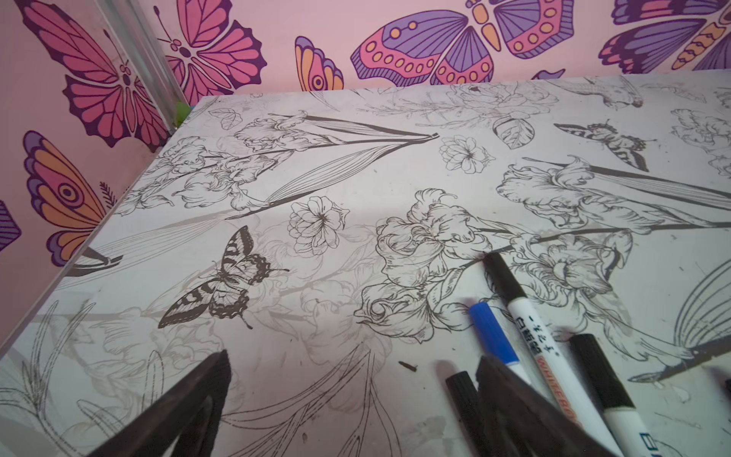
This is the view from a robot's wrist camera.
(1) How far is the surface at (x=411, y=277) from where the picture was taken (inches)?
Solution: The distance from the camera to the surface at (x=411, y=277) is 7.5 inches.
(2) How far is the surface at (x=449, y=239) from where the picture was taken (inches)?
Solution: The distance from the camera to the surface at (x=449, y=239) is 8.3 inches.
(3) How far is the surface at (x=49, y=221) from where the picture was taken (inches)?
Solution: The distance from the camera to the surface at (x=49, y=221) is 10.2 inches.
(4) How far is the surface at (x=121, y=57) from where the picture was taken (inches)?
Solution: The distance from the camera to the surface at (x=121, y=57) is 13.7 inches.
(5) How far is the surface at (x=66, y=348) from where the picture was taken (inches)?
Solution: The distance from the camera to the surface at (x=66, y=348) is 6.7 inches.
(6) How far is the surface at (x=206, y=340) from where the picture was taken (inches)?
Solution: The distance from the camera to the surface at (x=206, y=340) is 6.7 inches.
